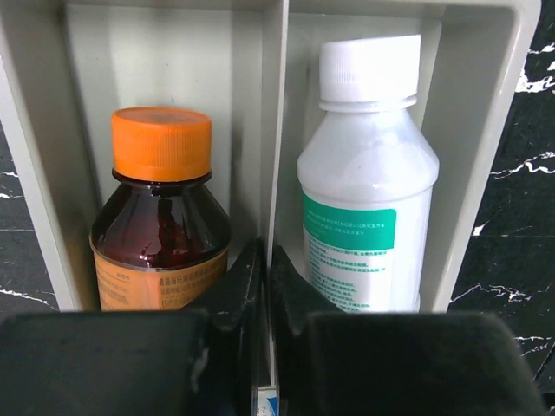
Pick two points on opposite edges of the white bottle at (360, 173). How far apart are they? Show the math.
Real size: about 4.3 cm
Edges: (297, 173), (437, 173)
Size in pixels = 437 - 297 = 140 px
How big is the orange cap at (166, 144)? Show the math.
Real size: about 2.7 cm
Edges: (113, 144), (210, 144)
Size in pixels = 210 - 113 = 97 px
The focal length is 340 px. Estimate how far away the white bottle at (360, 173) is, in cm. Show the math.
Depth = focal length * real size / size in pixels = 340 * 4.3 / 140 = 10.4 cm
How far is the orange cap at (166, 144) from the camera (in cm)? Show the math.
Depth = focal length * real size / size in pixels = 340 * 2.7 / 97 = 9.5 cm
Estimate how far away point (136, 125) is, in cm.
9.0
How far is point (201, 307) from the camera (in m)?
0.08
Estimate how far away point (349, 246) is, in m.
0.11
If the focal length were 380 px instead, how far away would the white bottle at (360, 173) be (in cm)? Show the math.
Depth = focal length * real size / size in pixels = 380 * 4.3 / 140 = 11.7 cm
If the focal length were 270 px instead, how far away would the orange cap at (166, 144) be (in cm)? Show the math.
Depth = focal length * real size / size in pixels = 270 * 2.7 / 97 = 7.5 cm
